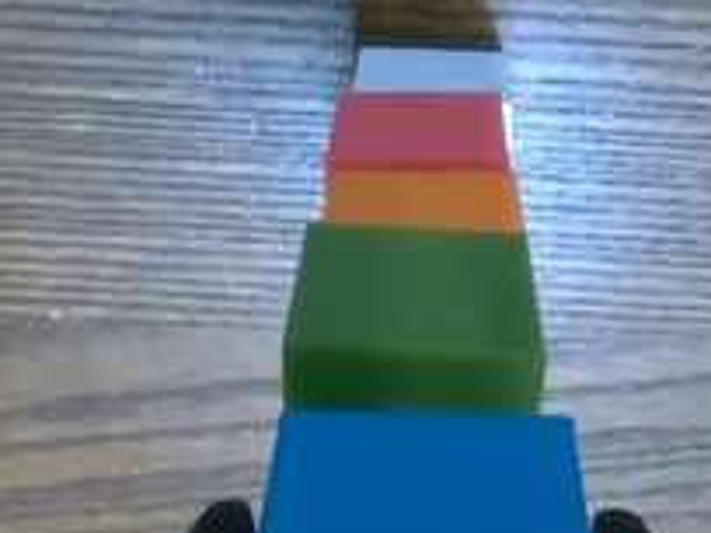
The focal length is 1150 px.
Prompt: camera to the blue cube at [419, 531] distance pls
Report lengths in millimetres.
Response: 88mm

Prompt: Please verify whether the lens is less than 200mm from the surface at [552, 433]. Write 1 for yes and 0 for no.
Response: 1

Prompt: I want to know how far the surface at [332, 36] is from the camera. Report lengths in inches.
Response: 7.9in

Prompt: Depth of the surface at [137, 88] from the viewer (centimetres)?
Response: 20.8cm

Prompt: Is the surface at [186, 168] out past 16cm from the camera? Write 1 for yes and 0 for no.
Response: 1

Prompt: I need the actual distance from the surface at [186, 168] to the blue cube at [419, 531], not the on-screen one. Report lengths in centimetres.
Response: 13.8cm

